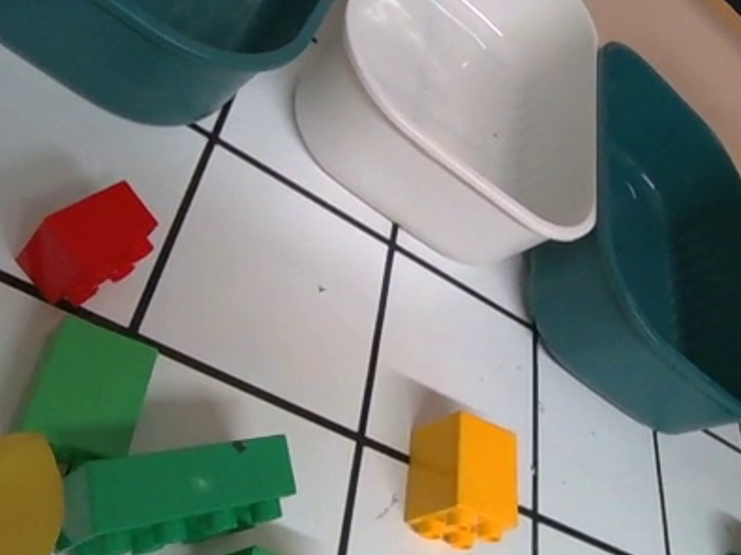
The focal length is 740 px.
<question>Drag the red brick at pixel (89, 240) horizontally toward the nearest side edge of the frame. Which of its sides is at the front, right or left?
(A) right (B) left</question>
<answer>B</answer>
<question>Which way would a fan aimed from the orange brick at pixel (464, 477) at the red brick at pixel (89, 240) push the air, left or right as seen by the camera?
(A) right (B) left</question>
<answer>B</answer>
